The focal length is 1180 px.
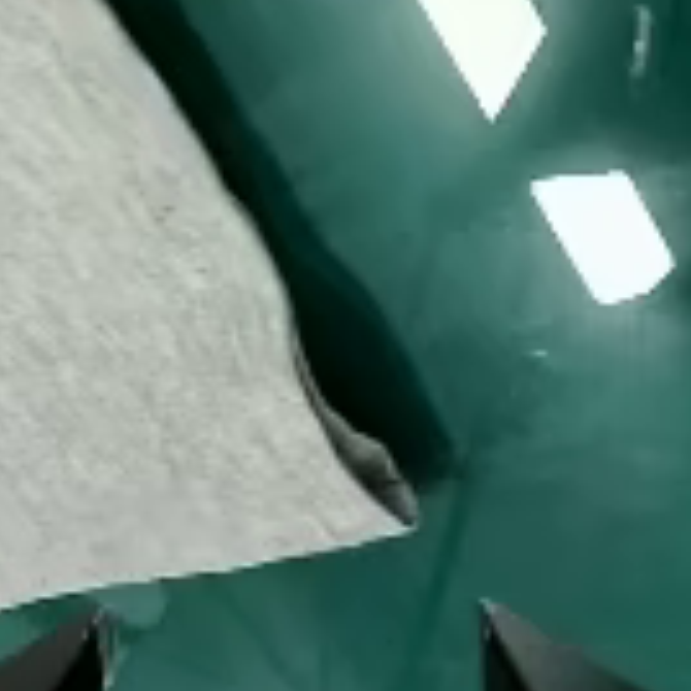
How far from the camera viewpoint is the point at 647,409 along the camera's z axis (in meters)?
0.213

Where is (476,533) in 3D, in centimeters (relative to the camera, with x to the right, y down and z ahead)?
(2.7, 3.9, 24.3)

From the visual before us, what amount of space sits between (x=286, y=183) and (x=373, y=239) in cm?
1.9

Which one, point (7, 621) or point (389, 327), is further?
point (7, 621)

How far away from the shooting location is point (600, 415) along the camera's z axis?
8.56 inches

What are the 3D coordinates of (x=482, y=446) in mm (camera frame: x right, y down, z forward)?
(26, 20, 231)

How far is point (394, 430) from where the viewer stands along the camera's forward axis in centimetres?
23.7

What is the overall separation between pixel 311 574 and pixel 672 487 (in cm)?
8.7

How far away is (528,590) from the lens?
247 millimetres

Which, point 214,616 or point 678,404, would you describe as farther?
point 214,616

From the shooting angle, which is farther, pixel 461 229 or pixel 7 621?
pixel 7 621

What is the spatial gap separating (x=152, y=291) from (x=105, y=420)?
3.8 cm

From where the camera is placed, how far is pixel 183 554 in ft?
0.865

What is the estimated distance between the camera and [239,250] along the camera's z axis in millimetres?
221

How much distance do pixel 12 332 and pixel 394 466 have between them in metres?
0.090

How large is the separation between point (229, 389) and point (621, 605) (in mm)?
90

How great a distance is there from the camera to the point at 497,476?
9.18 inches

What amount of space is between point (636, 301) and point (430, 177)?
4.0cm

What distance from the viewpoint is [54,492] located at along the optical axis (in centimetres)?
27.5

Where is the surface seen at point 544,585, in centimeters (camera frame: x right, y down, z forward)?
(4.1, 4.9, 24.4)

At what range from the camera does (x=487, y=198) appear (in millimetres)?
203
